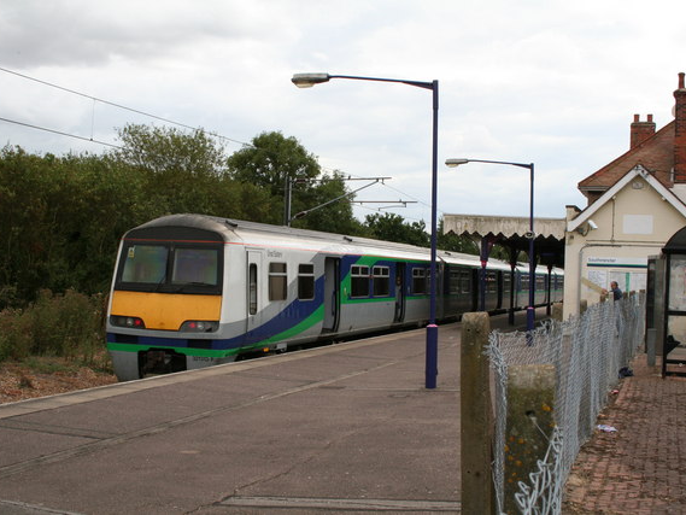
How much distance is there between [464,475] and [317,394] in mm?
7768

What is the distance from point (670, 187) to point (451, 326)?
12.8 meters

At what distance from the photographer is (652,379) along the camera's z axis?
608 inches

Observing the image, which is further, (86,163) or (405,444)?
(86,163)

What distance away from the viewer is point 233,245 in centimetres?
1564

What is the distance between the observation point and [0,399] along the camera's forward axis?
13.7 metres

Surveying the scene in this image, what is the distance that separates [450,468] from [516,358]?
1945mm

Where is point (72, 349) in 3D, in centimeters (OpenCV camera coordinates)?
(-594, 201, 1927)

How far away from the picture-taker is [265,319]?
17.0 metres

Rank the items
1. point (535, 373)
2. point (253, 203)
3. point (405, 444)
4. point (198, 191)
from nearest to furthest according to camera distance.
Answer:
point (535, 373), point (405, 444), point (198, 191), point (253, 203)

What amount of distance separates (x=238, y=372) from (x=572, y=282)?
55.8 ft

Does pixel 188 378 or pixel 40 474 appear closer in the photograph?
pixel 40 474

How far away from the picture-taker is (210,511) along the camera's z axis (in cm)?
658

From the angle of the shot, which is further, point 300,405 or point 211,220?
point 211,220

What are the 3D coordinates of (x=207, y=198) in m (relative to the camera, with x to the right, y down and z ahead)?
(-7.09, -3.10, 46.14)

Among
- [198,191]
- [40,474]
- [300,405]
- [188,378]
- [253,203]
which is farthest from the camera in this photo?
[253,203]

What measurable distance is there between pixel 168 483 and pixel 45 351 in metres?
12.3

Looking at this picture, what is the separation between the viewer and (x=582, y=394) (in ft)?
29.6

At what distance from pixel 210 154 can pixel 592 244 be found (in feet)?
117

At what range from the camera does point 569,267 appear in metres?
28.7

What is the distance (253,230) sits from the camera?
670 inches

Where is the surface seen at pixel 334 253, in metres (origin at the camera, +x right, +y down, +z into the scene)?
(-0.20, -0.09, 20.95)

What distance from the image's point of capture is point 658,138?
4290 cm
